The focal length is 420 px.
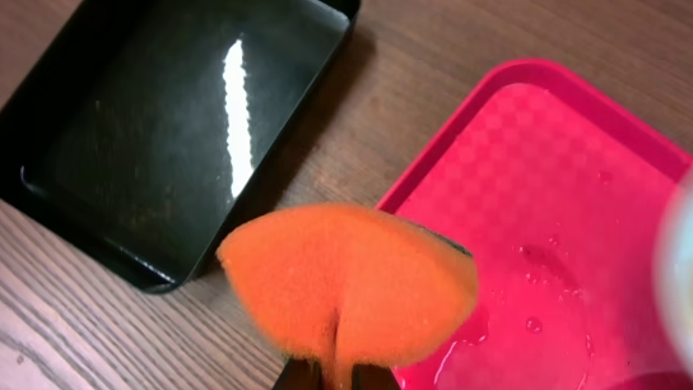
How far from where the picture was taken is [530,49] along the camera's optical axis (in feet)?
1.128

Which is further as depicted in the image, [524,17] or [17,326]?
[524,17]

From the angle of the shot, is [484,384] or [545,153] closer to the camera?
[484,384]

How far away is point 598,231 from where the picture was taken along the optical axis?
0.309 metres

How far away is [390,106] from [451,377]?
20.9cm

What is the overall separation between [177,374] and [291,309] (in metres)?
0.259

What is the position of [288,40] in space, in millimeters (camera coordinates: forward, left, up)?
(343, 48, 127)

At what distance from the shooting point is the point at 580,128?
0.325 meters

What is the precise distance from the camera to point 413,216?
1.026 feet

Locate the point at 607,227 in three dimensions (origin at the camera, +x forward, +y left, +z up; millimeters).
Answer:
(310, -195, -24)

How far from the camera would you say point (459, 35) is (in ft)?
1.138

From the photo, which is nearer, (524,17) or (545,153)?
(545,153)

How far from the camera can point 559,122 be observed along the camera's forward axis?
0.326 m

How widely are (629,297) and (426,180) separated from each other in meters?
0.170

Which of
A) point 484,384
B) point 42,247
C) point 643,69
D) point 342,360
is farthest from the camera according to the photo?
point 643,69

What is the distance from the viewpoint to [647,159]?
1.044ft

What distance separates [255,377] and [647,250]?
0.995ft

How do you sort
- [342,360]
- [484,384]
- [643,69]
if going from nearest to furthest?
[342,360] < [484,384] < [643,69]

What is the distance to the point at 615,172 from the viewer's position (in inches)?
12.52

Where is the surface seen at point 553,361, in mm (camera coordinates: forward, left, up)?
(291, -147, -118)

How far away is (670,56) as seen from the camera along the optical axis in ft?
1.119

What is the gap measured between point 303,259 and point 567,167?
11.54 inches

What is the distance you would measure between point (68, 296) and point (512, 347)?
0.333m
